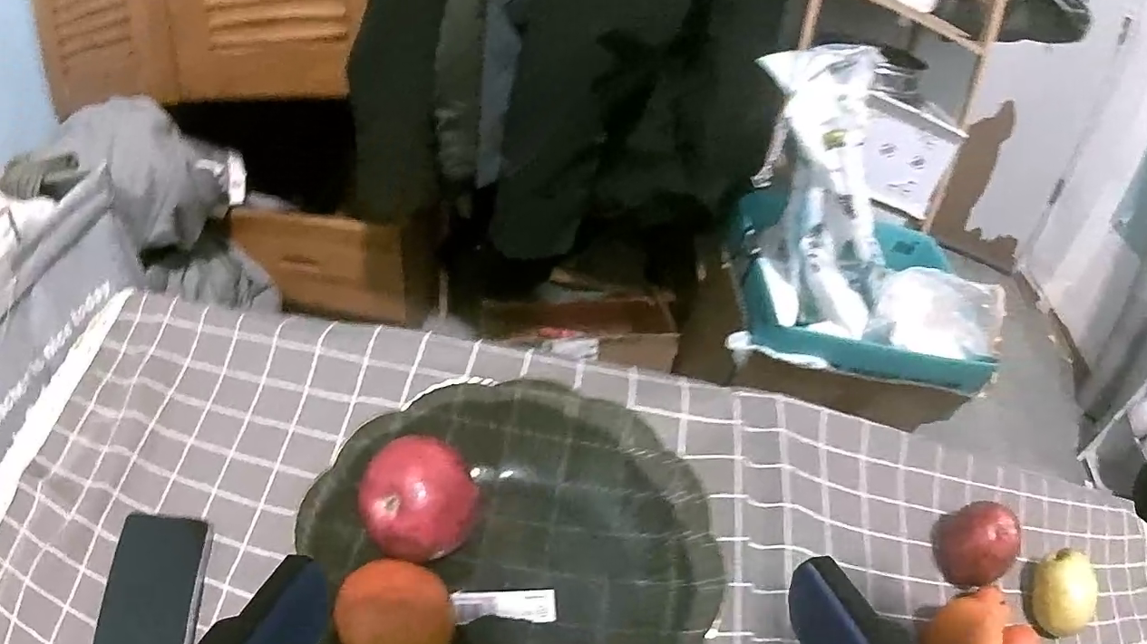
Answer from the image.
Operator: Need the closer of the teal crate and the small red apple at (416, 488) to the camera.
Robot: small red apple
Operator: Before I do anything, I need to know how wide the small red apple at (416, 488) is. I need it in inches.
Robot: 2.6
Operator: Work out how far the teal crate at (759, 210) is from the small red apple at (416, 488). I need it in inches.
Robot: 22.9
